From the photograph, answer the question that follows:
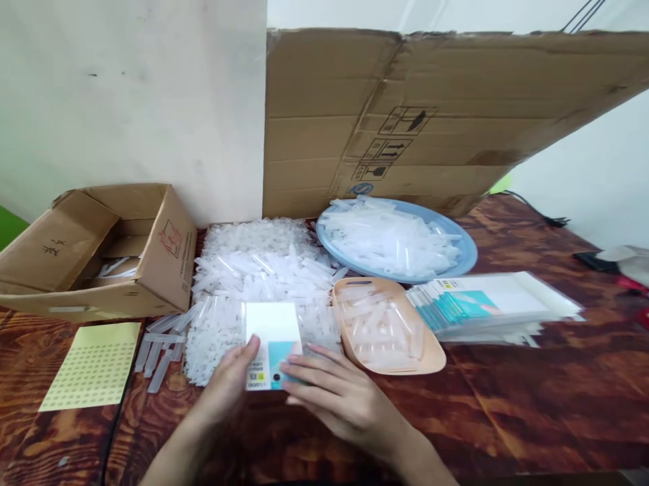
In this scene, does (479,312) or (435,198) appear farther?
(435,198)

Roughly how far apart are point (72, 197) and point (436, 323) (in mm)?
753

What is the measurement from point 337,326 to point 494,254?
0.561 m

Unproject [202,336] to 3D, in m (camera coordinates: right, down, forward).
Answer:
(-0.225, 0.237, 0.351)

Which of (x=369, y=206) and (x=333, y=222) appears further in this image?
(x=369, y=206)

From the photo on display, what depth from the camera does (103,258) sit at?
39.8 centimetres

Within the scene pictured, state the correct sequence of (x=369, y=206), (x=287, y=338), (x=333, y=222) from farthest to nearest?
1. (x=369, y=206)
2. (x=333, y=222)
3. (x=287, y=338)

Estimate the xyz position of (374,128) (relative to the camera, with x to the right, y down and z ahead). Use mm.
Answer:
(92, -303, 463)

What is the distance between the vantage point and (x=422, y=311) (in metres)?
0.453

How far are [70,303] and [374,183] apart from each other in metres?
0.701

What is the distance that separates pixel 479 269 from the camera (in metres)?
0.694

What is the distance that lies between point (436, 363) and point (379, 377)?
3.92 inches

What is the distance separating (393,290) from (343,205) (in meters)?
0.296

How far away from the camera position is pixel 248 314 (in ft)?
1.061

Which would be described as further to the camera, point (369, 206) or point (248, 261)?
point (369, 206)

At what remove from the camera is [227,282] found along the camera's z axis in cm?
41.8

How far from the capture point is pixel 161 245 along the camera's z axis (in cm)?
29.3

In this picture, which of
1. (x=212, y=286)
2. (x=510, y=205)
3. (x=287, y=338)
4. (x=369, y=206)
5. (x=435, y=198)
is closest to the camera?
(x=287, y=338)

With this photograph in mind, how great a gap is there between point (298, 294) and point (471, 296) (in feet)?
0.957

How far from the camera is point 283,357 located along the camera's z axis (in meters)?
0.292

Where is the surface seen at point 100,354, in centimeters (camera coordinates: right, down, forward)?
(-40.9, 28.1, 29.2)

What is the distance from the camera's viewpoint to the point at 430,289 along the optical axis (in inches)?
17.70

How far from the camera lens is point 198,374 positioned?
30.6 centimetres
